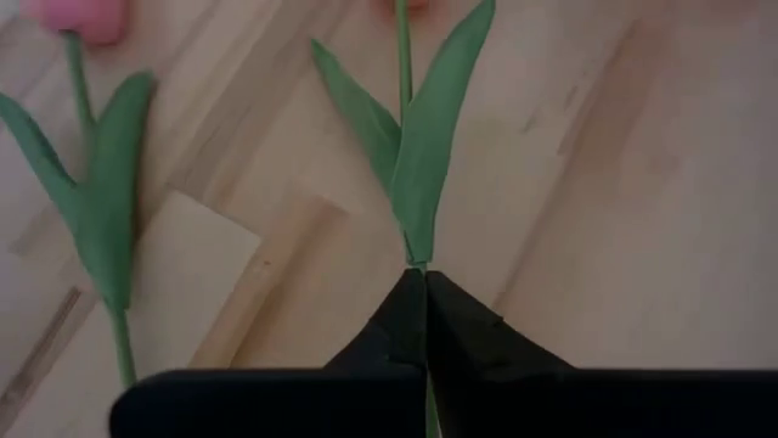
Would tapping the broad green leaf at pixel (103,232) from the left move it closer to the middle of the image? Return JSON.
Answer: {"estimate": "yes"}
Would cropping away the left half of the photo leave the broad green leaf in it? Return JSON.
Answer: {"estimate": "no"}
